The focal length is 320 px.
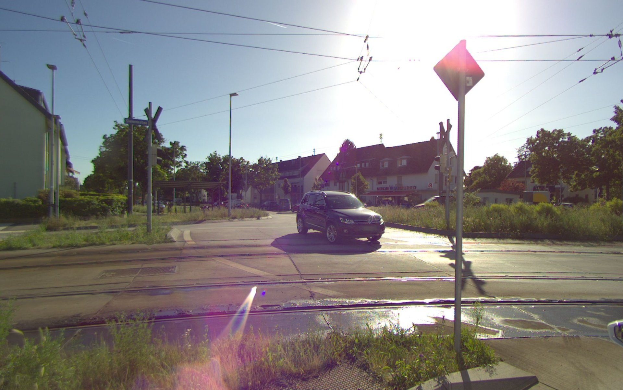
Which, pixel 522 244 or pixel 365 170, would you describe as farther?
pixel 365 170

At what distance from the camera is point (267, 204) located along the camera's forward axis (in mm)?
55033

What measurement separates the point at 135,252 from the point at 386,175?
46.9m

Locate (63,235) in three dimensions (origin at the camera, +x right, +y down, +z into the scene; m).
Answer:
(-8.28, 1.21, 10.56)

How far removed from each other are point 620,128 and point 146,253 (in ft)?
146

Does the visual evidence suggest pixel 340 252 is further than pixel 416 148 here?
No

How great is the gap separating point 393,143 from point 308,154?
26720mm

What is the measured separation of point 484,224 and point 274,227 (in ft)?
28.7

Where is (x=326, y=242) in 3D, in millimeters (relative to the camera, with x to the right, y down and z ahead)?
(404, 1383, 10228)

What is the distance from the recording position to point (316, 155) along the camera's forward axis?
74.3 meters

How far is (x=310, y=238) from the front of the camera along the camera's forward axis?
10.9 m

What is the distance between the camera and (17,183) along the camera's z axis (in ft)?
72.0

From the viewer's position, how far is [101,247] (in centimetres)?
893

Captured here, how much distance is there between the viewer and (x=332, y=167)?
6517 cm

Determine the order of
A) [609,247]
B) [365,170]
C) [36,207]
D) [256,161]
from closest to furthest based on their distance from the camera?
[609,247], [36,207], [365,170], [256,161]

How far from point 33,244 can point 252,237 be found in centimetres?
617

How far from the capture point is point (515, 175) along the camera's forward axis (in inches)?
2751

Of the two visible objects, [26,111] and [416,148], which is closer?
[26,111]

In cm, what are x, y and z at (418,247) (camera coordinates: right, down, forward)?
(308, 141, 942)

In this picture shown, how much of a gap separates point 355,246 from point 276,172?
2309 inches

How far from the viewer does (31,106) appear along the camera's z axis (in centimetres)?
2236

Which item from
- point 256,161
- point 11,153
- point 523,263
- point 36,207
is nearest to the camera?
point 523,263

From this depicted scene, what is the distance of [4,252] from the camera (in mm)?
8130
